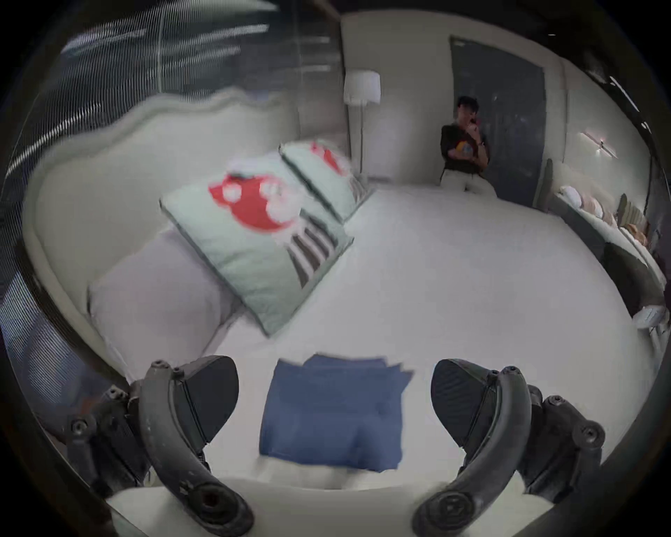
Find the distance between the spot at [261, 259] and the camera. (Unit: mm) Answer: 402
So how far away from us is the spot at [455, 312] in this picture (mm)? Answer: 400
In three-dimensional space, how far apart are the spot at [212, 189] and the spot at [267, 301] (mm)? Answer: 289
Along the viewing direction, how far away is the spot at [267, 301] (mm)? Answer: 399
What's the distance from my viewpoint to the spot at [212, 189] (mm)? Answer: 379
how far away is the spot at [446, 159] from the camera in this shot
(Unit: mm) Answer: 1356
